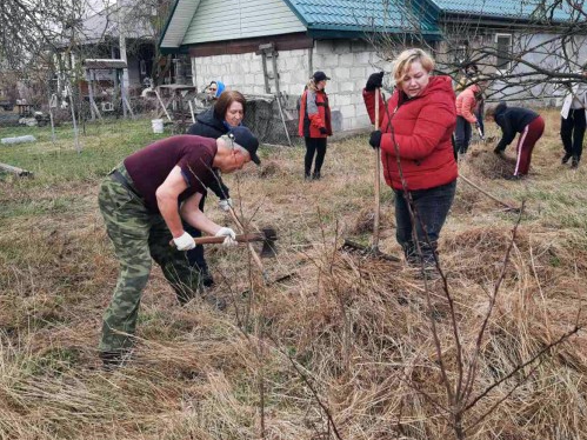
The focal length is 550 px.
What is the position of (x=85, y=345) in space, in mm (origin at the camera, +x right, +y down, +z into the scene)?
(-1130, 678, 3052)

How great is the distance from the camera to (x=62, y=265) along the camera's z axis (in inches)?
174

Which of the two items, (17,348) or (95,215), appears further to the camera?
(95,215)

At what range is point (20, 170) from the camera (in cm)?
876

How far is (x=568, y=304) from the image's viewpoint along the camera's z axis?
2997 millimetres

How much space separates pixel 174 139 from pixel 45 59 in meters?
2.71

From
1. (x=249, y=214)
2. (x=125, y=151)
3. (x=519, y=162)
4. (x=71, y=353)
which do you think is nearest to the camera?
(x=71, y=353)

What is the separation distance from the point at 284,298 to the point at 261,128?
359 inches

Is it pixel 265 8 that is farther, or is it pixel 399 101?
pixel 265 8

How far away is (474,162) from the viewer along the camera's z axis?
24.5 feet

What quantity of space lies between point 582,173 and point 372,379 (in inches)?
231

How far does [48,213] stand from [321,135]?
11.5 feet

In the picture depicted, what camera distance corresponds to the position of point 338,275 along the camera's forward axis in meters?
2.97

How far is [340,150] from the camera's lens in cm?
993

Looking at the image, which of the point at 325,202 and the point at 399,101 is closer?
the point at 399,101

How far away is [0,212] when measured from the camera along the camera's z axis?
6350 mm

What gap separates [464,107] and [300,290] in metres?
5.47

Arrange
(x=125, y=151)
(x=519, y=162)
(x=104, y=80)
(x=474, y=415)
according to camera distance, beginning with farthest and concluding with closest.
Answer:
(x=104, y=80) → (x=125, y=151) → (x=519, y=162) → (x=474, y=415)

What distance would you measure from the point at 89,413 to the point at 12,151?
1171cm

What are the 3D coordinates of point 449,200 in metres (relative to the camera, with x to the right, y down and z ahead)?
(0.88, -0.11, 3.10)

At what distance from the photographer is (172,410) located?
7.68ft

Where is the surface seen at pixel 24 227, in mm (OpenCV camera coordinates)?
(-2719, 73, 5631)

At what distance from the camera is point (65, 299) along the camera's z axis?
379 cm
